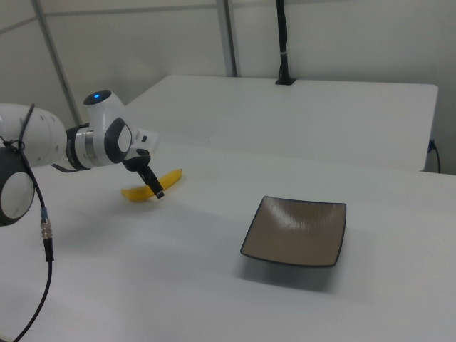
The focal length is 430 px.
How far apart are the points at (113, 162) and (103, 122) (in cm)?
9.4
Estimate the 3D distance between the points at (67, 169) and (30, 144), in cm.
31.7
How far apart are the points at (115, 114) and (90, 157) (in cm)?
11.8
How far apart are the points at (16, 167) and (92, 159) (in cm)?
36.8
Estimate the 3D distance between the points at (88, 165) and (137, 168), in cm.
16.9
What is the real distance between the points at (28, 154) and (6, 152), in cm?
8.3
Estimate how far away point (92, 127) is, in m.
0.98
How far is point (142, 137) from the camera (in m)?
1.10
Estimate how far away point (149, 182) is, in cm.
115.7
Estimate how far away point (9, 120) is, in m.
0.68
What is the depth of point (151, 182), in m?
1.16
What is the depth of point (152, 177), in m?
1.16
